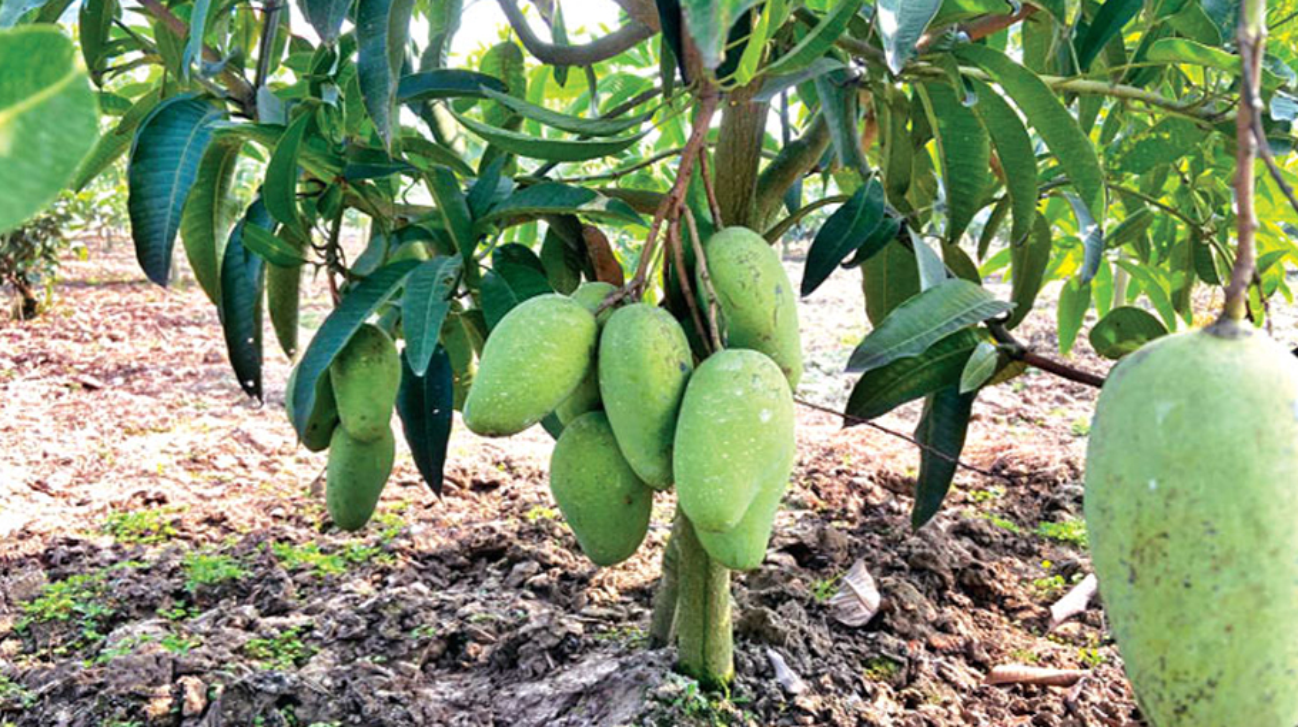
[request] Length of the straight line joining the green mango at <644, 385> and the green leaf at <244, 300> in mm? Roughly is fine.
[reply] 495
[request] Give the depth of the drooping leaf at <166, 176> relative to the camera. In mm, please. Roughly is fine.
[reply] 1138
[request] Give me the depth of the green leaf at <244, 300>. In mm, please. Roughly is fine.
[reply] 1321
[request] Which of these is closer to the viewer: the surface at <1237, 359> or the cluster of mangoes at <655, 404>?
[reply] surface at <1237, 359>
